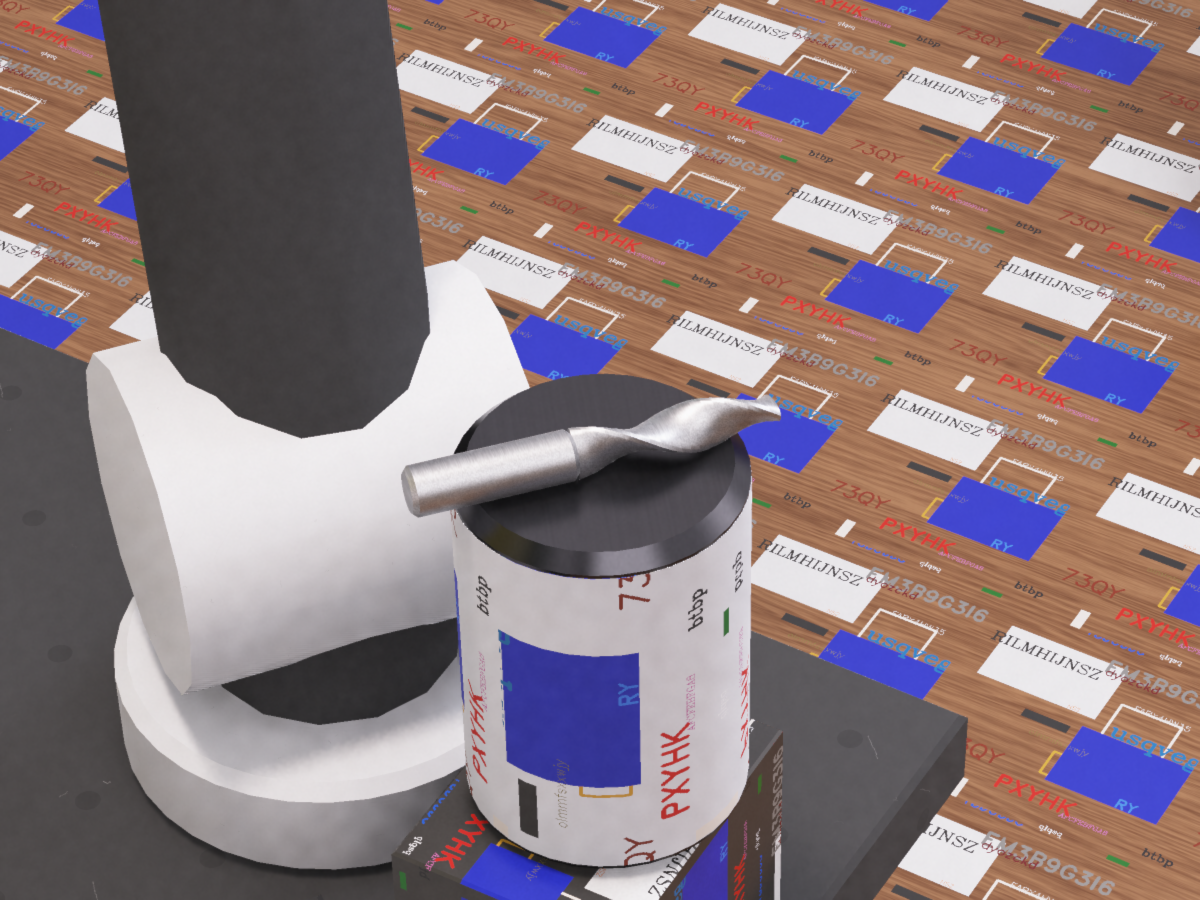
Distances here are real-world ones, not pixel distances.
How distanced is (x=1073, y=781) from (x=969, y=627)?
0.133m

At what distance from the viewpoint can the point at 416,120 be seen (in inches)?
100.72

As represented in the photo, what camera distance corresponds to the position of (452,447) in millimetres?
1001

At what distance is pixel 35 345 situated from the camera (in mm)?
1235

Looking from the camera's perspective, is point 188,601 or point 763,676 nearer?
point 188,601

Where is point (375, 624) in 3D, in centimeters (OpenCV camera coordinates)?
(-6.1, 4.7, 101.9)

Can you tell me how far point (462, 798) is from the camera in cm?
98.1

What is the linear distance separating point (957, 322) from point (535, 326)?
268 mm

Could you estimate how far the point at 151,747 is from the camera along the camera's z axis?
3.455 feet

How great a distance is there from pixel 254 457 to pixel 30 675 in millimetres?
166

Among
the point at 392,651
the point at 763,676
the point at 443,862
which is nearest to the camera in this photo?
the point at 443,862

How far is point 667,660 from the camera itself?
0.912 metres

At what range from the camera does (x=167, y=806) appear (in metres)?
1.064

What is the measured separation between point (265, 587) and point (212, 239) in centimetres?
9.5

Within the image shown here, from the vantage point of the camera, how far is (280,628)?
1.003m

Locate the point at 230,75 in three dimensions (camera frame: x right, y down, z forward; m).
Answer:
(-0.093, -0.094, 0.941)

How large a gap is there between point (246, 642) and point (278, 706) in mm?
52

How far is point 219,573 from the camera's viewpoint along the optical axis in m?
0.985

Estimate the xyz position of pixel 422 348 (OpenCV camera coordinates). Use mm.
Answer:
(-48, -27, 1007)

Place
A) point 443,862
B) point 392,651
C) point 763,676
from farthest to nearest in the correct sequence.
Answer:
1. point 763,676
2. point 392,651
3. point 443,862

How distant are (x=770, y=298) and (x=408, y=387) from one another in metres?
1.416

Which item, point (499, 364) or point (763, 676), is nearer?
point (499, 364)

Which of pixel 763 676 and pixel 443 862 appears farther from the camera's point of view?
pixel 763 676
